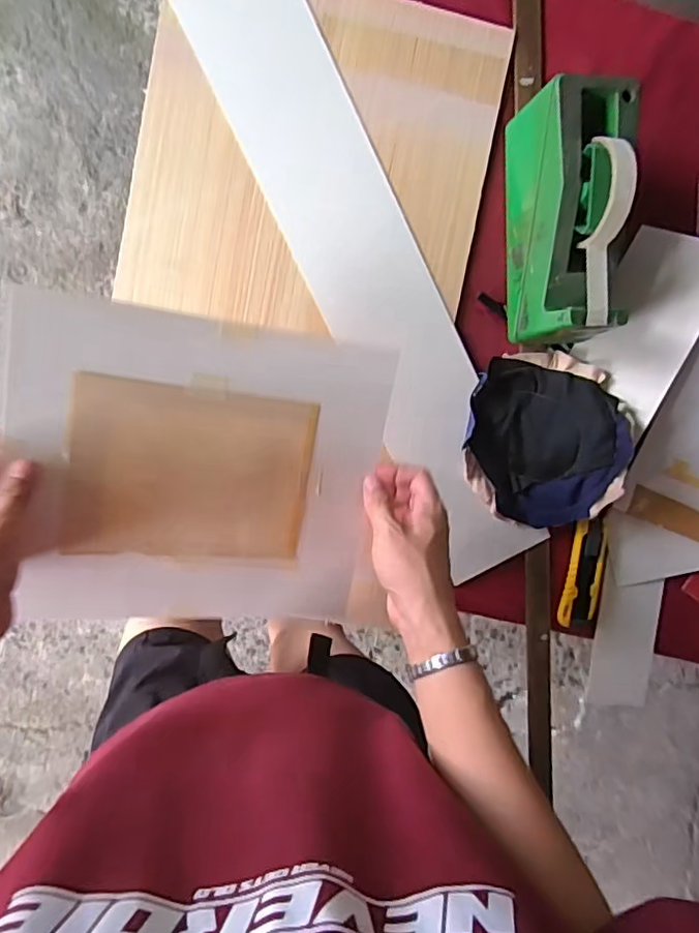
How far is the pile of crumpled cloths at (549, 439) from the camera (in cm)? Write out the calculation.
Endpoints: (549, 351), (549, 529)
Physical span: about 16.7 cm
Span in pixels = 529 - 351 = 178 px
Focal length: about 600 px
Depth = focal length * physical span / span in pixels = 600 * 16.7 / 178 = 56.3 cm
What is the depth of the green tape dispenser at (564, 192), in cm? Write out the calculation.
Endpoints: (571, 74), (571, 341)
Physical span: about 23.0 cm
Span in pixels = 341 - 74 = 267 px
Depth = focal length * physical span / span in pixels = 600 * 23.0 / 267 = 51.7 cm
